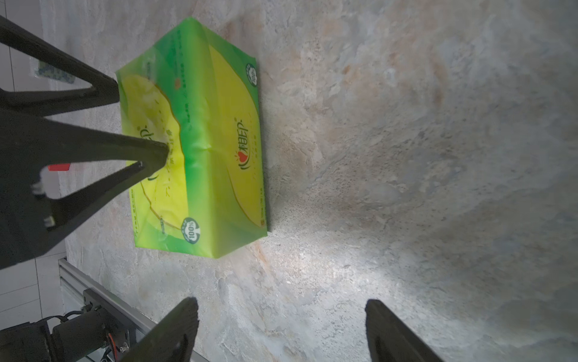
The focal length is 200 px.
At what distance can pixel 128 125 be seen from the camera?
161mm

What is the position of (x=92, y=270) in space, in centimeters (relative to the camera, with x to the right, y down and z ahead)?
(-39.7, 15.5, 42.8)

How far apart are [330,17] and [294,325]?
0.716ft

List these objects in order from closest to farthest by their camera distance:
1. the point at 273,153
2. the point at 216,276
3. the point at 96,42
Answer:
the point at 273,153
the point at 216,276
the point at 96,42

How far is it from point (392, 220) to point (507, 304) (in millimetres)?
63

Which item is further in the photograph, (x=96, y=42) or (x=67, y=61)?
(x=96, y=42)

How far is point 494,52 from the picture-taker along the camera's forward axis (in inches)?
3.87

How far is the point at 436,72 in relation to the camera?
0.110 meters

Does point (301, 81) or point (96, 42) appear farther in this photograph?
point (96, 42)

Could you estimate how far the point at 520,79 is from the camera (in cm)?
9.5

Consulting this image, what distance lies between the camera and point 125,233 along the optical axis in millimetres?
331

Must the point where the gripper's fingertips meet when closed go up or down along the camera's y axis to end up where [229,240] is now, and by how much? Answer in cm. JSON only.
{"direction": "up", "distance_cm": 2.0}

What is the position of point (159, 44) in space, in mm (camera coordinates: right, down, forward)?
(-80, -91, 135)

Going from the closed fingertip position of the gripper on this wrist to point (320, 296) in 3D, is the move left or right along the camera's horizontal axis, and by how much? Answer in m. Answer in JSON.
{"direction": "right", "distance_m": 0.030}

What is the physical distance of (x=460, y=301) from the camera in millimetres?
112

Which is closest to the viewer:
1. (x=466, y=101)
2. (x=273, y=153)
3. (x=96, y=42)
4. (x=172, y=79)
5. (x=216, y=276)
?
(x=466, y=101)

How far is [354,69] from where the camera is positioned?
0.131 meters

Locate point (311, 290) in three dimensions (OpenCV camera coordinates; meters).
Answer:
(0.025, 0.073, 0.160)

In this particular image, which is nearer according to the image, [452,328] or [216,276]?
[452,328]

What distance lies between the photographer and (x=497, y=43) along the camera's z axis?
0.098 meters

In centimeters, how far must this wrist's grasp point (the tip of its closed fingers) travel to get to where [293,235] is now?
7.2

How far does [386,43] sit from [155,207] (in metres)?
0.186

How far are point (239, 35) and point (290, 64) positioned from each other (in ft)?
0.202

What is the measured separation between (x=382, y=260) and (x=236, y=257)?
131 mm

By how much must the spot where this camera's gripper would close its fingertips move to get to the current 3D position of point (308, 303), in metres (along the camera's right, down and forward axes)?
(0.022, 0.033, 0.067)

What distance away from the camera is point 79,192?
12.6cm

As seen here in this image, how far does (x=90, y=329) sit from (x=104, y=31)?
1.482ft
